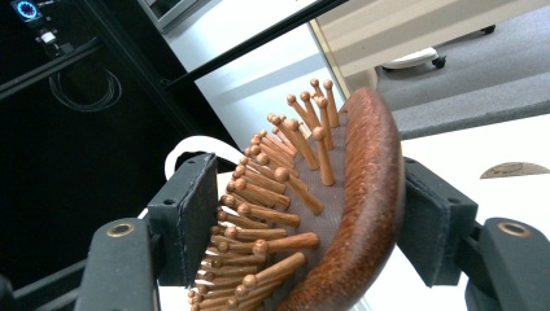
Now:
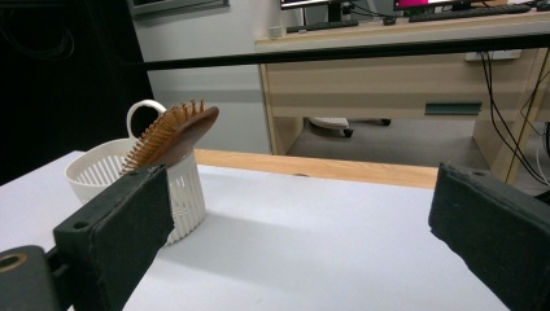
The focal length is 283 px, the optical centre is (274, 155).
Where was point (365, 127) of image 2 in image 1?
[458, 47]
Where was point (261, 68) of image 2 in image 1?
[312, 25]
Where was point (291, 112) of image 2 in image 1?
[363, 64]
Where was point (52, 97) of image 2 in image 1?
[122, 142]
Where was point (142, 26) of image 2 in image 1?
[173, 37]
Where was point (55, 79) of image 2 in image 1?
[117, 124]
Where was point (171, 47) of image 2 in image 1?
[208, 45]
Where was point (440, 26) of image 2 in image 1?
out of view
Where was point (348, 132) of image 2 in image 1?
[439, 62]
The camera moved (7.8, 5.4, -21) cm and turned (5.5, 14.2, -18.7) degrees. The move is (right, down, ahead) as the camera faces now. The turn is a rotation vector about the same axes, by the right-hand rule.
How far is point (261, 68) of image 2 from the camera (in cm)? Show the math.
Same point in image 1: (312, 25)
Lens distortion: small
Without the rotation = (312, 25) rotated by (-5.5, -14.2, 18.7) degrees = (276, 65)
Disparity in x = 276 − 261 = 15 px
Pixels from centre = 276 − 274 = 2 px
Depth = (focal length × move right − pixels from centre × move ahead) ÷ disparity = (283 × 7.8 − 2 × (-21)) ÷ 15 = (2207.4 − (-42)) ÷ 15 = 2249.4 ÷ 15 = 150.0 cm
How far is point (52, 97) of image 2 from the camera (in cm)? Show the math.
Same point in image 1: (122, 142)
Lens distortion: small
Without the rotation = (122, 142) rotated by (-5.5, -14.2, 18.7) degrees = (30, 100)
Disparity in x = 30 − 52 = -22 px
Pixels from centre = 30 − 274 = -244 px
Depth = (focal length × move right − pixels from centre × move ahead) ÷ disparity = (283 × 7.8 − (-244) × (-21)) ÷ (-22) = (2207.4 − 5124) ÷ (-22) = -2916.6 ÷ (-22) = 132.6 cm
